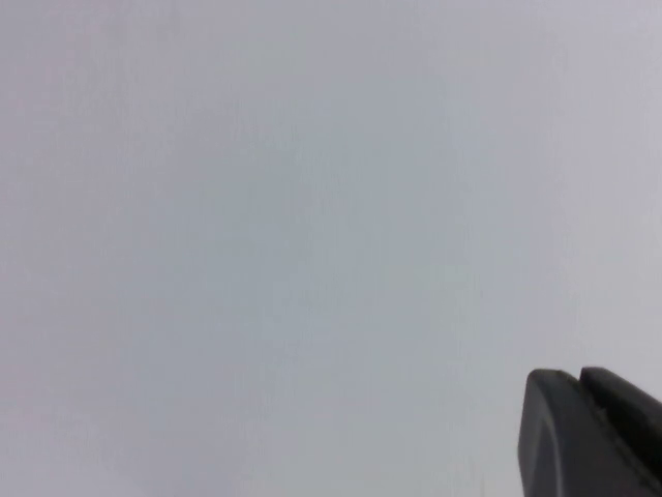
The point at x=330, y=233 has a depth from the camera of 0.501 m.
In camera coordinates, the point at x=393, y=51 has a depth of 0.475 m.
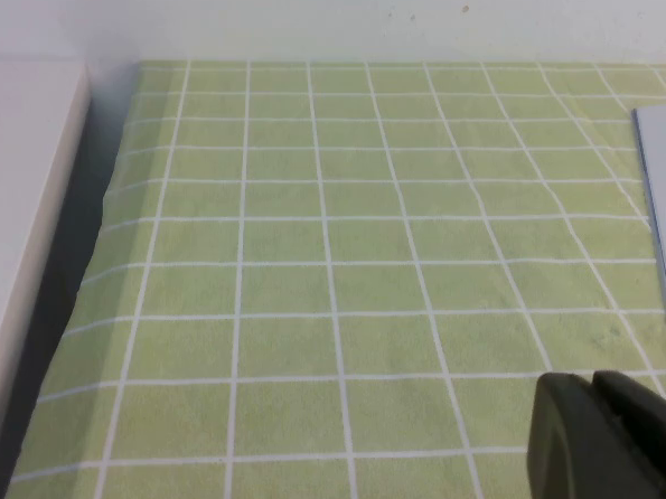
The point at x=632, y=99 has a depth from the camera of 0.574 m.
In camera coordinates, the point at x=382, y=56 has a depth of 0.601 m.
